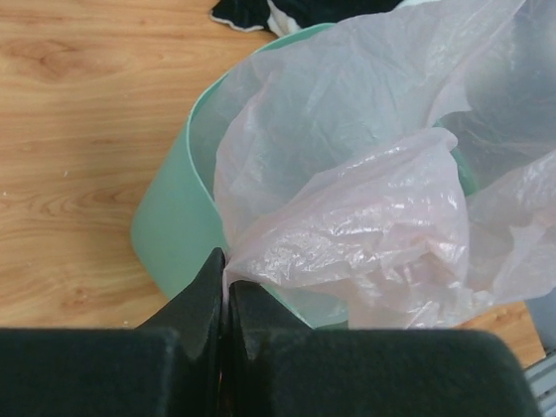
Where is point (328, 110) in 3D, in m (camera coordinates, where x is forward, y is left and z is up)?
(0.209, -0.023, 0.047)

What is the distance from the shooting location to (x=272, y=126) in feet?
0.671

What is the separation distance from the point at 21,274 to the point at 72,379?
0.443 m

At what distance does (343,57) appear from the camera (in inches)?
8.86

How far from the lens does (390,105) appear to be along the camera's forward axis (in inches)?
8.61

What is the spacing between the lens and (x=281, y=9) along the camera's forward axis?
1.937 feet

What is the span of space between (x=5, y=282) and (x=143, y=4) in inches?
15.42

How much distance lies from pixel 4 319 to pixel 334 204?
38.9cm

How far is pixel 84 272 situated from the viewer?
430 mm

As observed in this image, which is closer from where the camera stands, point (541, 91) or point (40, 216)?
point (541, 91)

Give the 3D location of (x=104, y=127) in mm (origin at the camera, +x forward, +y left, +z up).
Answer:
(481, 203, 95)

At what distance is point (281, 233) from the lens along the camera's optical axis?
12.3 centimetres

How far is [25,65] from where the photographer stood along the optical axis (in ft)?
1.484

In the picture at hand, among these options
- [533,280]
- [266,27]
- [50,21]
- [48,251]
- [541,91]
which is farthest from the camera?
[266,27]

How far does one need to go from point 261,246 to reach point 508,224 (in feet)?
0.631

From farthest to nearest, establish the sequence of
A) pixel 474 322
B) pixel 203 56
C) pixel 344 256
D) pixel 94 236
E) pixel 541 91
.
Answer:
pixel 474 322 → pixel 203 56 → pixel 94 236 → pixel 541 91 → pixel 344 256

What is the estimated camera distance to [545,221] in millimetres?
254

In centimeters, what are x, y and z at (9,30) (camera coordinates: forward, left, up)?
(45.3, 30.8, 20.5)

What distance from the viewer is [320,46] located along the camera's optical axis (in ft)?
0.747

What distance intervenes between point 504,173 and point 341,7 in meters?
0.363

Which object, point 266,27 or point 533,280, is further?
point 266,27

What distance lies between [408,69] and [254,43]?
17.46 inches

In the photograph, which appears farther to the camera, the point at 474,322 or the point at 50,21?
the point at 474,322
